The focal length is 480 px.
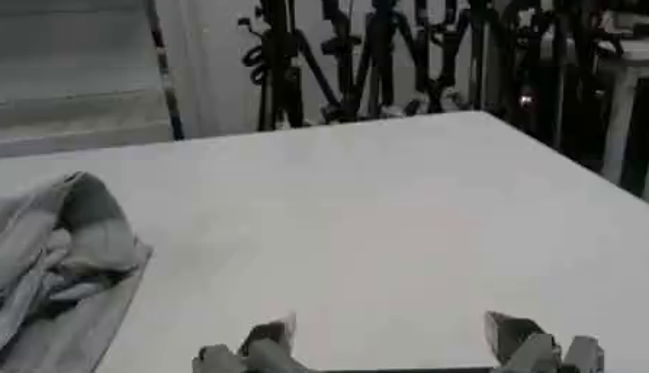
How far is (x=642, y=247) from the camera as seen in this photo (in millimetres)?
335

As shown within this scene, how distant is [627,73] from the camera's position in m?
1.25

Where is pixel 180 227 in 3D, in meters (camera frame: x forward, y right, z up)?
(0.447, -0.127, -0.037)

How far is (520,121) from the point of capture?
121.7cm

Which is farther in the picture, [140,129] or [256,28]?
[256,28]

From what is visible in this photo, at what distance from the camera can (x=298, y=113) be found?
1118mm

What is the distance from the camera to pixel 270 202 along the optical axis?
1.582ft

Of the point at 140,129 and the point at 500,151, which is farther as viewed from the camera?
the point at 140,129

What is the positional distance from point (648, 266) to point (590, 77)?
3.559 ft

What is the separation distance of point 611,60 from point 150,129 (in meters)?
1.17

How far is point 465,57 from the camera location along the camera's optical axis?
144.1cm

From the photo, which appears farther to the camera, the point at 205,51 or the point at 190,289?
the point at 205,51

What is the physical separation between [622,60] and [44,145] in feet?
4.54

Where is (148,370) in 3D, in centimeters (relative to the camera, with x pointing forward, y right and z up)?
(27.4, -9.8, -10.3)

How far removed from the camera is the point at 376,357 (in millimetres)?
261

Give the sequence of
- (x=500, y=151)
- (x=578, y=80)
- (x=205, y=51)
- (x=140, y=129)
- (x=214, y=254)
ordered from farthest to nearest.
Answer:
1. (x=205, y=51)
2. (x=578, y=80)
3. (x=140, y=129)
4. (x=500, y=151)
5. (x=214, y=254)

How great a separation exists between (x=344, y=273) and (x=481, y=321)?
10.7 centimetres

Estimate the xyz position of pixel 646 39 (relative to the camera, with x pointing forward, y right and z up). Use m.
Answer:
(1.429, 1.010, 0.463)

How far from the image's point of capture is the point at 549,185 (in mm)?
457

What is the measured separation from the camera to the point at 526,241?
36.2cm

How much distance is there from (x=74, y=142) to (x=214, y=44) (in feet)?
1.93

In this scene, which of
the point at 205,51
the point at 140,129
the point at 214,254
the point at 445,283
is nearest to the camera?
the point at 445,283

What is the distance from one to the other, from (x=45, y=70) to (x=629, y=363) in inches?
57.53
